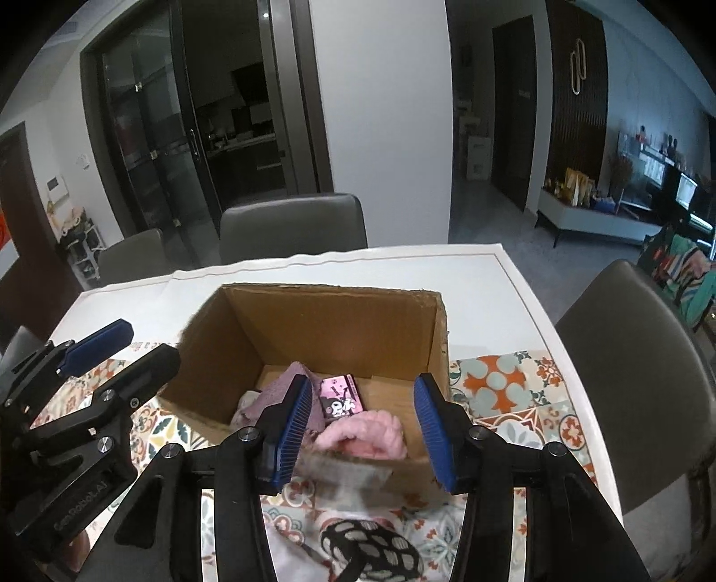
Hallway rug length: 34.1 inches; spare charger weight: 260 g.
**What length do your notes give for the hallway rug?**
34.1 inches

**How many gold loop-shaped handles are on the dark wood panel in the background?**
Two

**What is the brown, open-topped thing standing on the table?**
A cardboard box

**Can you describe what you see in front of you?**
An open cardboard box holding soft pink and mauve items and a small pink cartoon-printed pack sits on a dining table with a patterned cover, with chairs around it and black and blue gripper fingers in the foreground.

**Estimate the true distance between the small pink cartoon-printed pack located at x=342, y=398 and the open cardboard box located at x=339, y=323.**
8.3 centimeters

